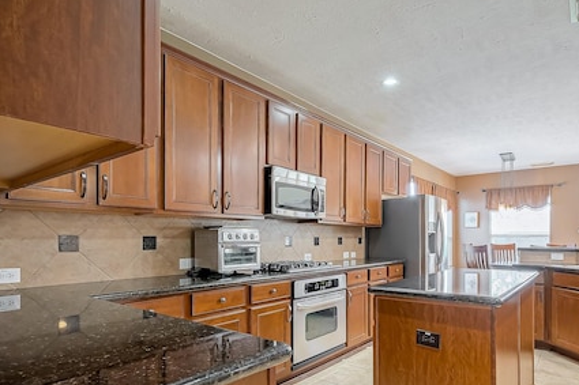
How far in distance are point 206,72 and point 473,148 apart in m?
4.41

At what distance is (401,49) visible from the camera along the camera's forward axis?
105 inches

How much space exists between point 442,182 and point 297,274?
5407 millimetres

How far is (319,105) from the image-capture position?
155 inches

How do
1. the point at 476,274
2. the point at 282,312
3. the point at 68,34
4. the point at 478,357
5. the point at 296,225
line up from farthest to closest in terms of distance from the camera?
the point at 296,225
the point at 282,312
the point at 476,274
the point at 478,357
the point at 68,34

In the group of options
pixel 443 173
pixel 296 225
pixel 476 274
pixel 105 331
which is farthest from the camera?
pixel 443 173

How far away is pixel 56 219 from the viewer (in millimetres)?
2344

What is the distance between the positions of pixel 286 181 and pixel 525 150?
4.40 m

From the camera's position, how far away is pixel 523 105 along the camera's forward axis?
364cm

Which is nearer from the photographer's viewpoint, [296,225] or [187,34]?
[187,34]

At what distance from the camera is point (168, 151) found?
254 centimetres

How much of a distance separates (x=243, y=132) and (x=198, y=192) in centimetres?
62

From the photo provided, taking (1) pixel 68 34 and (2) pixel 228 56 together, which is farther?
(2) pixel 228 56

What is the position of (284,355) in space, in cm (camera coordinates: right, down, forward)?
(-1, 36, 83)

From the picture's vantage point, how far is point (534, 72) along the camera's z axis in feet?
9.52

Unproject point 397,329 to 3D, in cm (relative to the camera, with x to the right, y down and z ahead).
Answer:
(56, 71, 189)

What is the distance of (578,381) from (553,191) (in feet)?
16.8

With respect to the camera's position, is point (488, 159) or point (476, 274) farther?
point (488, 159)

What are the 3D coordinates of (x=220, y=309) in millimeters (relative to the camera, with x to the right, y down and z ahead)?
(-432, 752, 2459)

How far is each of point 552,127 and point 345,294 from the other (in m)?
3.34

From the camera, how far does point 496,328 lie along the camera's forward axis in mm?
1592

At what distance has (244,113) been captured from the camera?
3012 millimetres

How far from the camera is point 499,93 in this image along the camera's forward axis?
11.0 feet
